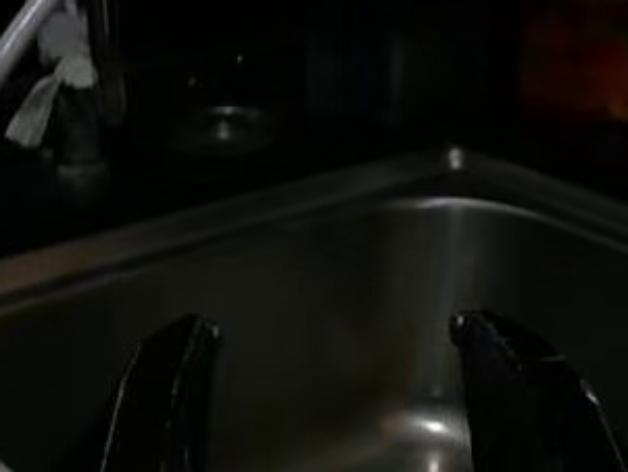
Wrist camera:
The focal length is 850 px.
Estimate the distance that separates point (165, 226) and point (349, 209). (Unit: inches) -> Around 4.8 inches.
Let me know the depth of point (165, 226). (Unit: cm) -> Depth: 48.3 centimeters.
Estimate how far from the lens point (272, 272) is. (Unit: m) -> Depth: 0.512 meters.
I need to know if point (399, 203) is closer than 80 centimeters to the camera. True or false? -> True.
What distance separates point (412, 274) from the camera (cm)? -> Maybe 57.6 centimeters.
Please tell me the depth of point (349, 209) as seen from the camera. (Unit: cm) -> Approximately 54.2 centimeters.
